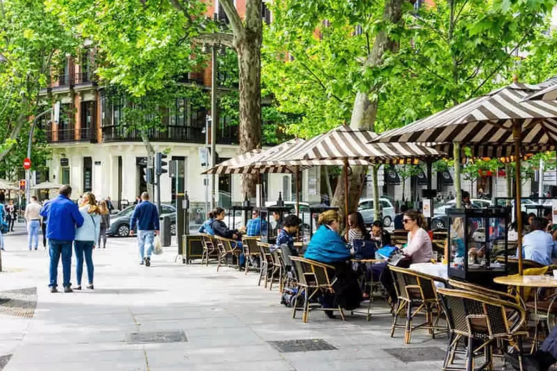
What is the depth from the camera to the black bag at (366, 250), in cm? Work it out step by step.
Edge pixels: (353, 248), (377, 248)
True size across the line of sight ≈ 35.0 cm
Size in the image = 377 - 353 = 24 px
Focal length ≈ 760 px
Depth = focal length * true size / size in the image = 760 * 35.0 / 24 = 1108.3 cm
